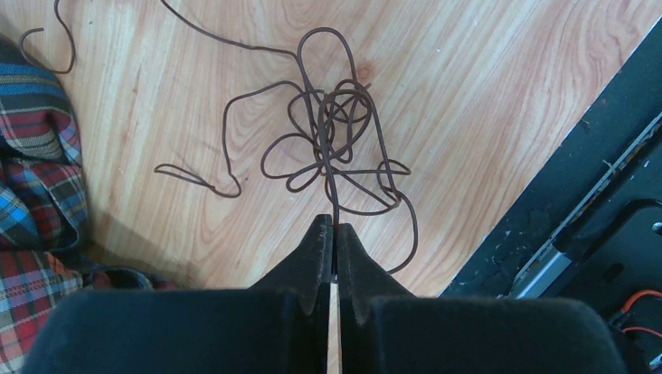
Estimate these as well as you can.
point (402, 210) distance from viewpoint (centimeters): 24.8
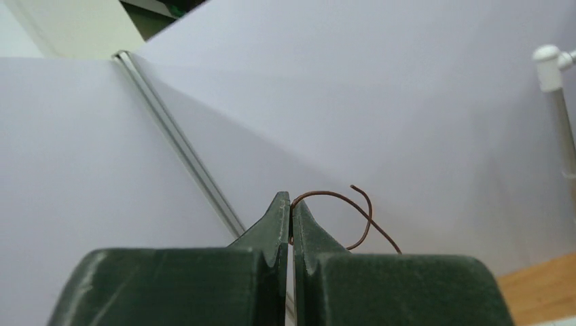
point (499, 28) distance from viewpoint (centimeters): 58.6
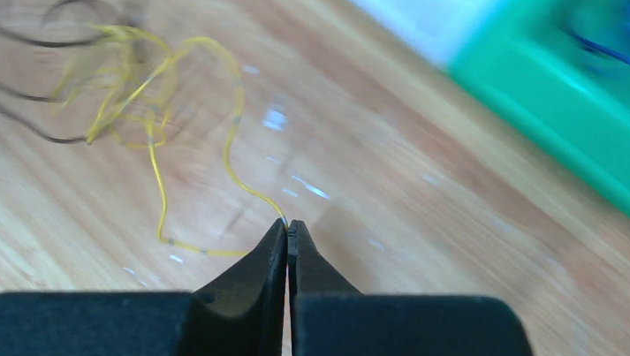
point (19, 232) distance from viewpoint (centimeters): 19.6
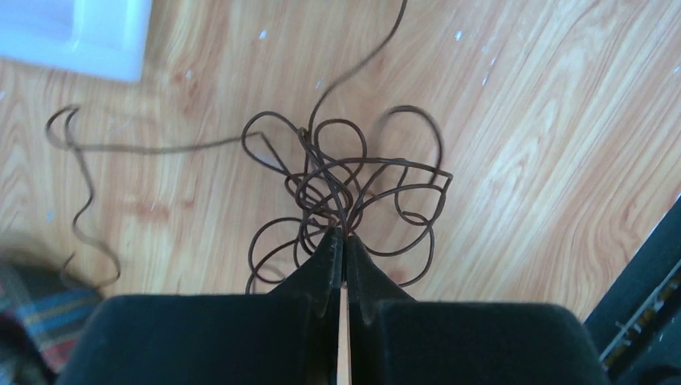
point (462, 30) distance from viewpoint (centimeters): 17.2
